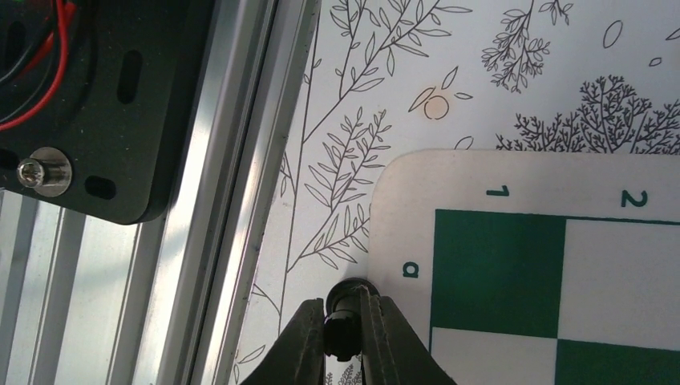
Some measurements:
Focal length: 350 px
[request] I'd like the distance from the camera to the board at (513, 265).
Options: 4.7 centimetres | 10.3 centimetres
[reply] 10.3 centimetres
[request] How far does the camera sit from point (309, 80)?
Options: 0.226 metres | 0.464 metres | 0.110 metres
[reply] 0.110 metres
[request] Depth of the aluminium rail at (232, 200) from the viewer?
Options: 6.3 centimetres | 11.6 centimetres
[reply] 11.6 centimetres
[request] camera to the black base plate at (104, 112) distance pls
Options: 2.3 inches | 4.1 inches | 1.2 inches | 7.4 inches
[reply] 4.1 inches
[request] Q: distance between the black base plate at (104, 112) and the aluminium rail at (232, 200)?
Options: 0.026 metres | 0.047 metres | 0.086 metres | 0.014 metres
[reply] 0.047 metres
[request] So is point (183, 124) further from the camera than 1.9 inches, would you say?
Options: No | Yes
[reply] Yes
